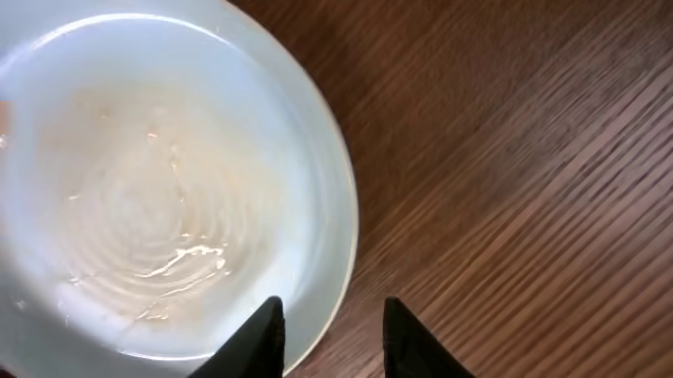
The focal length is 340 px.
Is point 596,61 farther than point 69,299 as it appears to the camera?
No

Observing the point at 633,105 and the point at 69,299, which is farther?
the point at 69,299

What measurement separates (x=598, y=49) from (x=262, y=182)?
5.82 inches

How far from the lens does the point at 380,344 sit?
0.530ft

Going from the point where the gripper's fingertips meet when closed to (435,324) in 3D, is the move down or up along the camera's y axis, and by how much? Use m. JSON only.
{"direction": "down", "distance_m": 0.029}

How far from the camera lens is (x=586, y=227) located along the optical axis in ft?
0.48

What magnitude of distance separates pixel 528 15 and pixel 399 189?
0.286 ft

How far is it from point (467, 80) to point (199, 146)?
0.12m

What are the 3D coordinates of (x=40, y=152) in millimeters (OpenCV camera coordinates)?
(-131, -16, 151)

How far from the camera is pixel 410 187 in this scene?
0.488 ft

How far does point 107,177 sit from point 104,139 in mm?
17

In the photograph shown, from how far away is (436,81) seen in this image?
142 mm

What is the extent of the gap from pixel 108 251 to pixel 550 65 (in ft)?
0.69

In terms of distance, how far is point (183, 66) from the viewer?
140 millimetres

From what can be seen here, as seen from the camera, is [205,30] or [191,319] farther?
[191,319]

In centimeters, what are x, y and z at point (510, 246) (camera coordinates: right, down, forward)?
(7.8, 2.6, 15.0)

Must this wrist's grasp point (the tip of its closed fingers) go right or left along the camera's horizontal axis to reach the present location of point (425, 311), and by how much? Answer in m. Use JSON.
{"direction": "right", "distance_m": 0.043}

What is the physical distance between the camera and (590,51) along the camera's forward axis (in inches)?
5.36

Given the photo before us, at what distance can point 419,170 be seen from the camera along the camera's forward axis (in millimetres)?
148

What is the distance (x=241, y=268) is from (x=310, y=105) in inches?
3.10

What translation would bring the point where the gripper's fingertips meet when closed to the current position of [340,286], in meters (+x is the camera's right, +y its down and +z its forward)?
(0.003, 0.005, 0.044)

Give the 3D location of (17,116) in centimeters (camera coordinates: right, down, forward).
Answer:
(-13.7, -3.1, 14.6)

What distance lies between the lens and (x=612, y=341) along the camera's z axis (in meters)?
0.15

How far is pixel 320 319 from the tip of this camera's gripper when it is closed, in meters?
0.05

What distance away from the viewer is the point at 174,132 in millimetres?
146
